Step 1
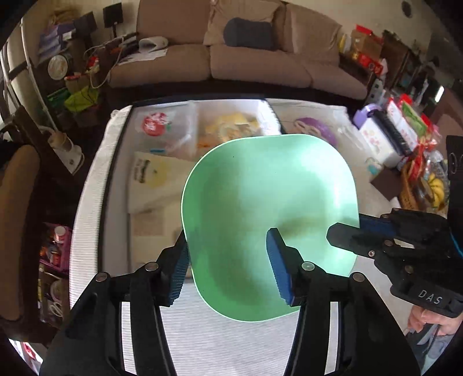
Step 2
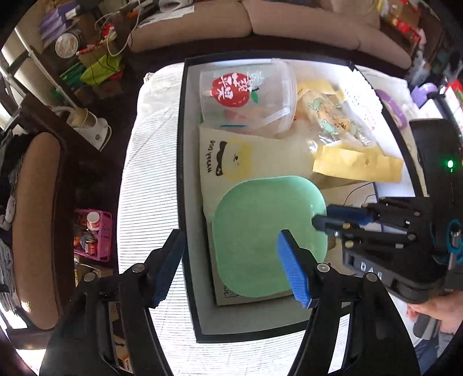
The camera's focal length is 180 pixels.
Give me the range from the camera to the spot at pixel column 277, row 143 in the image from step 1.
12.9 centimetres.
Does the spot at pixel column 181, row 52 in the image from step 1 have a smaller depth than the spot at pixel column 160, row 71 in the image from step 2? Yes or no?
No.
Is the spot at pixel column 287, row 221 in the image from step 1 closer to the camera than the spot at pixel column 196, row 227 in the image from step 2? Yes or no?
Yes.
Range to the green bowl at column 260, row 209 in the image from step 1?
13.2 centimetres.
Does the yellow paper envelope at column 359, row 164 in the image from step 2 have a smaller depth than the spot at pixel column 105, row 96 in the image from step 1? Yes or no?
Yes.
